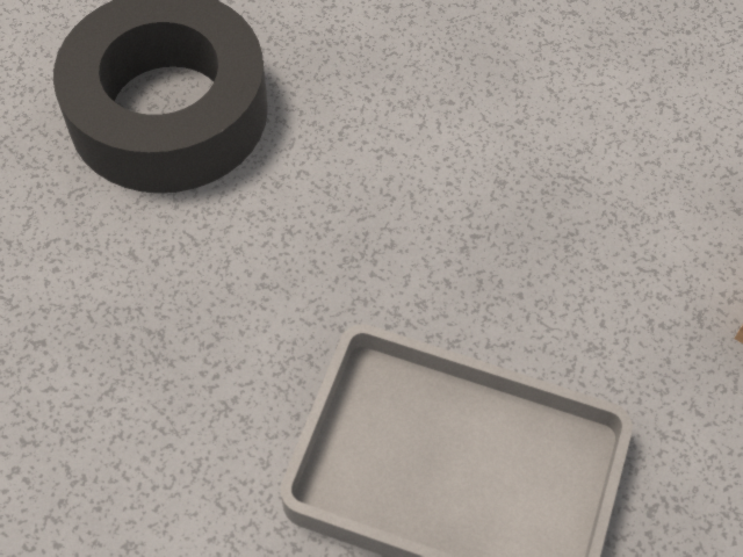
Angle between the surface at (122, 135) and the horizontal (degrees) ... 0
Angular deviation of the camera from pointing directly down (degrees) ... 29
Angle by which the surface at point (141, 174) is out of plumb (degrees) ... 0
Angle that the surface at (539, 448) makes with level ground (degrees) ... 0
